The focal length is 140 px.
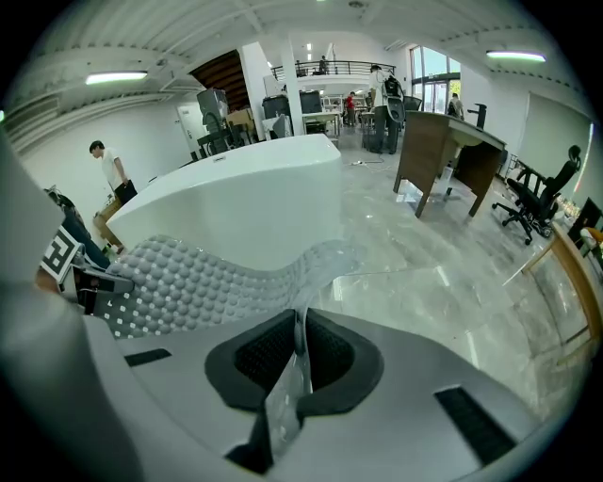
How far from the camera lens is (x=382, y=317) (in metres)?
0.51

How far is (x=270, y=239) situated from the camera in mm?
460

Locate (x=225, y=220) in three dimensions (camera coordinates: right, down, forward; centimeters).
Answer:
(-22.8, -4.9, 40.2)

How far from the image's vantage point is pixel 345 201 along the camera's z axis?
47.59 inches

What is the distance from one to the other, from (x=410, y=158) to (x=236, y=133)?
3.07 metres

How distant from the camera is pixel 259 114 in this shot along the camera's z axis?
8.408 ft

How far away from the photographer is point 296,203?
35.8 cm

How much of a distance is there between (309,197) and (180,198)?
0.38 m

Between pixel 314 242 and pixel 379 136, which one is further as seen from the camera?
pixel 379 136

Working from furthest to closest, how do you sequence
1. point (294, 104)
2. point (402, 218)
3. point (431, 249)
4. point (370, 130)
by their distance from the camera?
point (370, 130), point (294, 104), point (402, 218), point (431, 249)

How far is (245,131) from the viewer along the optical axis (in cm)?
251.5

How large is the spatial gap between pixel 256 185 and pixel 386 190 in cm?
142.8

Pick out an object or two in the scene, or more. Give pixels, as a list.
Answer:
- mat (198,278)

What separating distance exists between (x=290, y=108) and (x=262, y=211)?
9.996 feet

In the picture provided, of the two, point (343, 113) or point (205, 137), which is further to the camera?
point (343, 113)

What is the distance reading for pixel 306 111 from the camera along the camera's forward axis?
2.39 m

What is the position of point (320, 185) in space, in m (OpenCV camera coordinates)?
(0.048, -0.120, 0.323)

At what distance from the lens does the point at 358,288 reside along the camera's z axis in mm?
633
